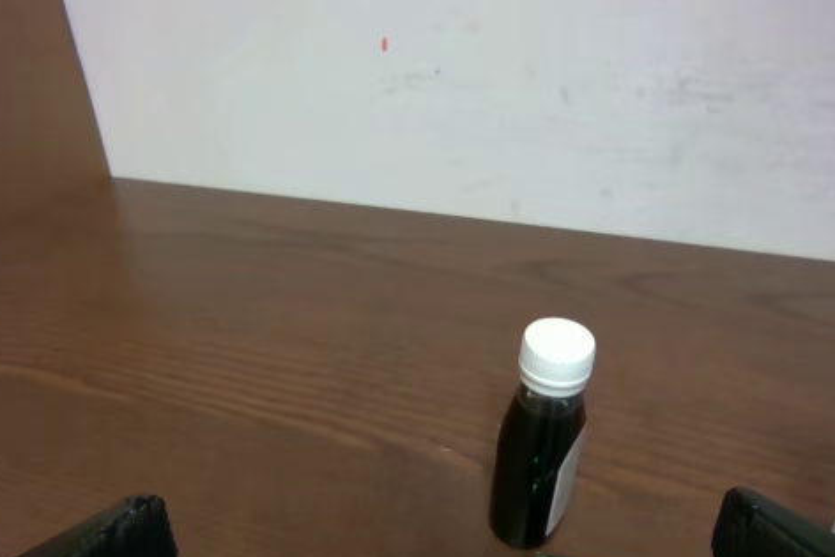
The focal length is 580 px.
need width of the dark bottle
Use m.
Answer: about 0.036 m
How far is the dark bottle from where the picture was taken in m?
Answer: about 0.243 m
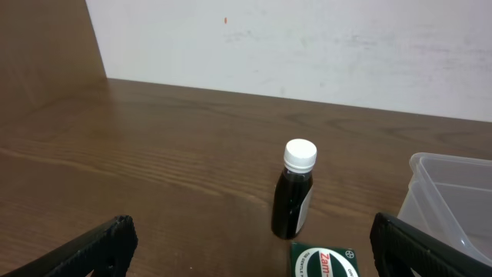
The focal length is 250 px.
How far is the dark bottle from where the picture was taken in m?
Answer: about 0.243 m
